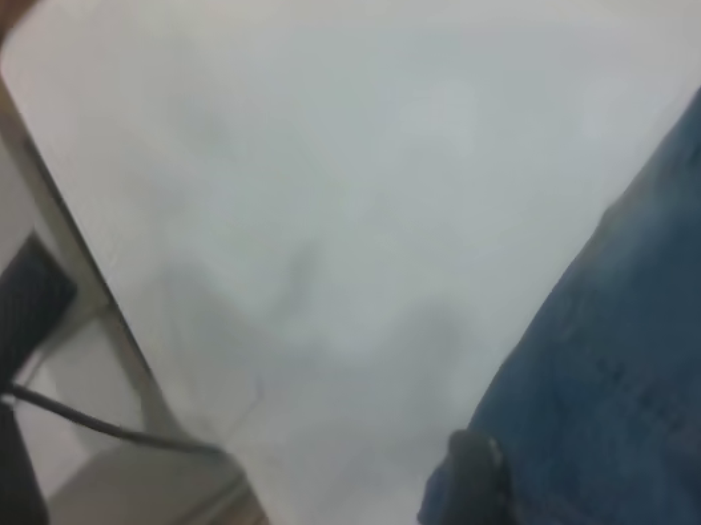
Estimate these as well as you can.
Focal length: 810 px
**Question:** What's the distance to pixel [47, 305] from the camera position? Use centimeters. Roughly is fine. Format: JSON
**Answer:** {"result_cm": 106}

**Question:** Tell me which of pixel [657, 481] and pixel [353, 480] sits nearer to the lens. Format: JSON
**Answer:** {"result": "pixel [657, 481]"}

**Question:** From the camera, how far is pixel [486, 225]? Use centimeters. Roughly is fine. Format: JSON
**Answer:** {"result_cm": 44}

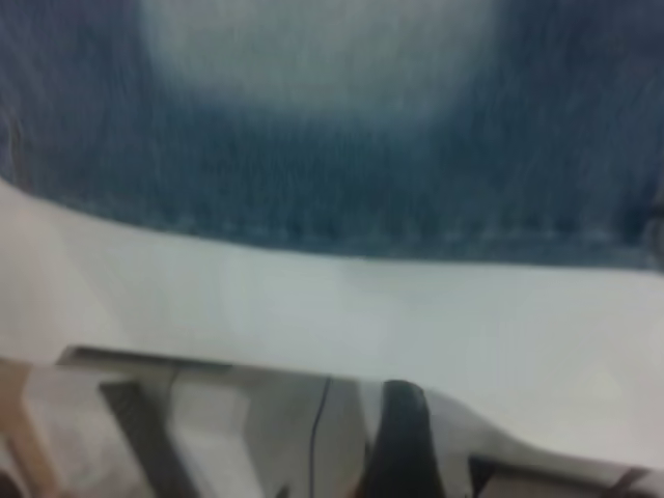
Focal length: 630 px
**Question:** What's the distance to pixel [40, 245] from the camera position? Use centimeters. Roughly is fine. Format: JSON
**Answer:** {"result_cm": 46}

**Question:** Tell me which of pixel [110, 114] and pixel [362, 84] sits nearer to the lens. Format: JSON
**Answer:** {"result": "pixel [362, 84]"}

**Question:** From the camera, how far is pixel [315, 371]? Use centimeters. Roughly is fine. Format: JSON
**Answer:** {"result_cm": 34}

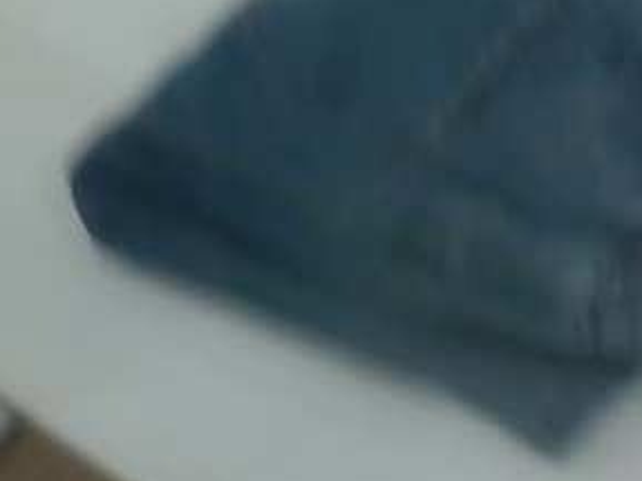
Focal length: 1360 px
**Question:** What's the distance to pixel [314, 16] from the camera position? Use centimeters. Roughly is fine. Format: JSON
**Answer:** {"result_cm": 63}

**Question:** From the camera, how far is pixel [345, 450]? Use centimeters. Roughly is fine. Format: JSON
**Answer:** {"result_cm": 52}

